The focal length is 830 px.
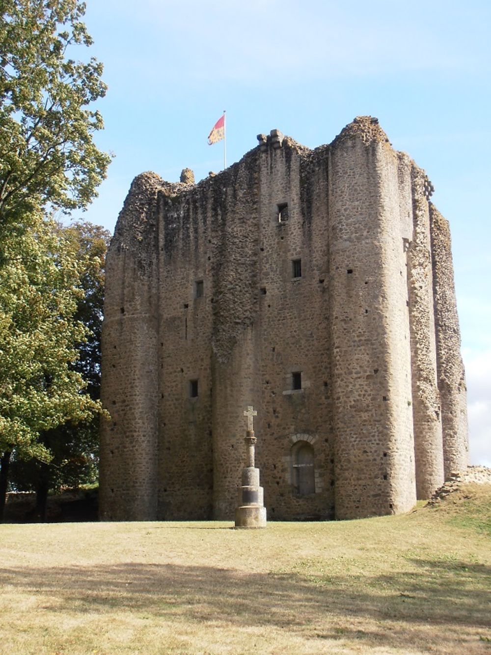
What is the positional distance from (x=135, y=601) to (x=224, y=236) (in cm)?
2194

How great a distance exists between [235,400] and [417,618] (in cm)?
1835

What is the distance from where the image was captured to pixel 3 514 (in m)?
33.2

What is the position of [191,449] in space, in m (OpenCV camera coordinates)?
(-1.99, 4.52, 30.64)

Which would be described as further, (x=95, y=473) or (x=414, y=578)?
(x=95, y=473)

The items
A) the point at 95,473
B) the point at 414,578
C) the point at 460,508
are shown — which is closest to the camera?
the point at 414,578

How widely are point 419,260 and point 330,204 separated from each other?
4727 millimetres

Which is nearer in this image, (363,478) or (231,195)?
(363,478)

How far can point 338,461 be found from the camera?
86.6 feet

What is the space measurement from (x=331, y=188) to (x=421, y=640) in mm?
21276

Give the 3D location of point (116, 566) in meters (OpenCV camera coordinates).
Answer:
(-2.19, 4.06, 14.02)

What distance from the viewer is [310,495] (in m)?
27.7

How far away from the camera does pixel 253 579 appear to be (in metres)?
13.3

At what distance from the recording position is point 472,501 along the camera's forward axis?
2192cm

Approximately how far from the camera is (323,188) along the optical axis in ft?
96.9

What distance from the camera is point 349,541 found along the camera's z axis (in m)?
18.0

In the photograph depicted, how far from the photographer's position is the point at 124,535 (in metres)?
18.8

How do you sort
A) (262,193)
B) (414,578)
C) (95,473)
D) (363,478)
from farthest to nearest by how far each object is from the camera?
(95,473)
(262,193)
(363,478)
(414,578)

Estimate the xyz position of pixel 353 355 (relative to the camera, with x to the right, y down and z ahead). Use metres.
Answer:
(3.52, 0.89, 26.83)

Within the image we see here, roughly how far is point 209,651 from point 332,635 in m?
1.63

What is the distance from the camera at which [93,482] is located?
45406mm

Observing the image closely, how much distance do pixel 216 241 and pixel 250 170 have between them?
2993 millimetres

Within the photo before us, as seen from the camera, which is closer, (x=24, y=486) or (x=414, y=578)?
(x=414, y=578)
